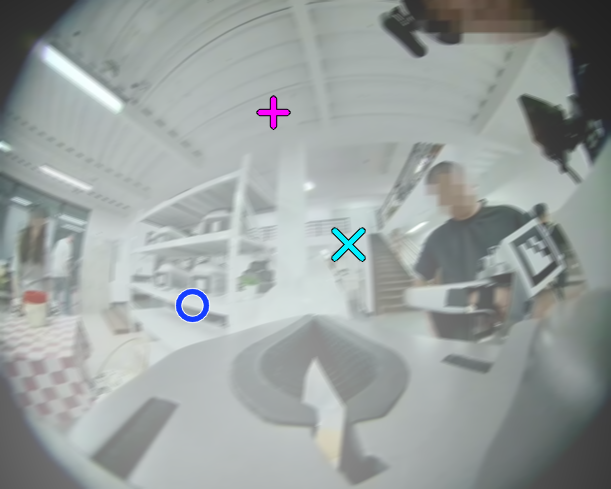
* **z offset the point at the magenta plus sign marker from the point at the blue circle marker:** 0.51 meters
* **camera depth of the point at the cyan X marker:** 6.69 meters
